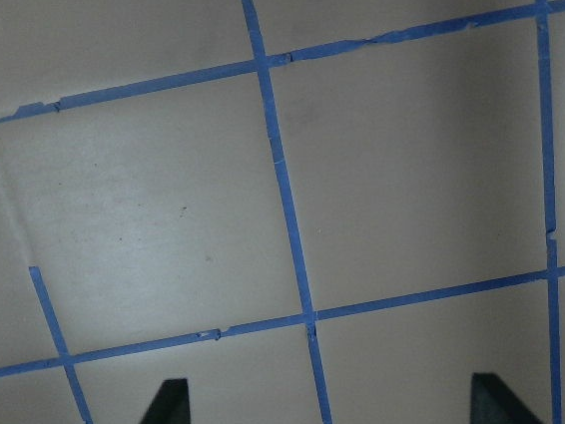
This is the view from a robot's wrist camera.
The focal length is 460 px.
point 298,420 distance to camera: 484 mm
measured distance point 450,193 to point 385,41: 147 mm
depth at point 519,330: 458 mm
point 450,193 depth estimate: 423 mm
